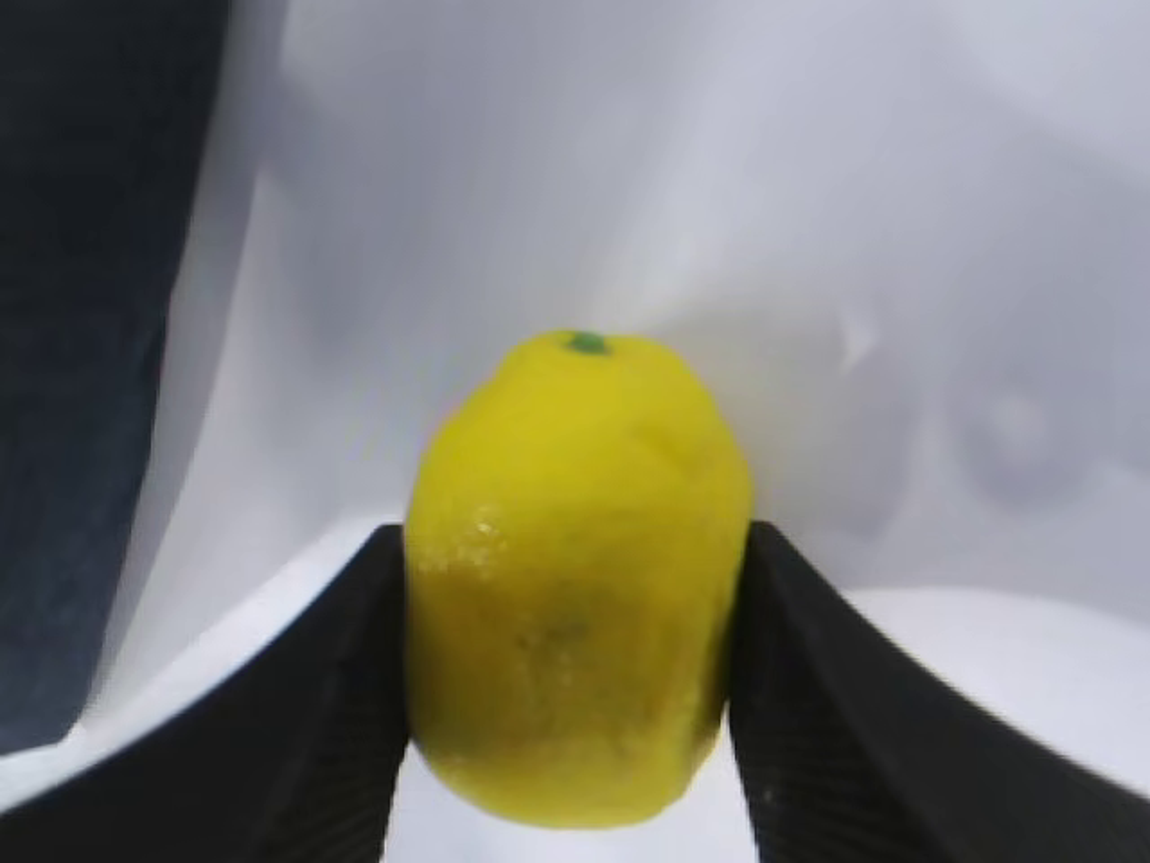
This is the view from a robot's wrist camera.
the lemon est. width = 39 mm
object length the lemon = 62 mm
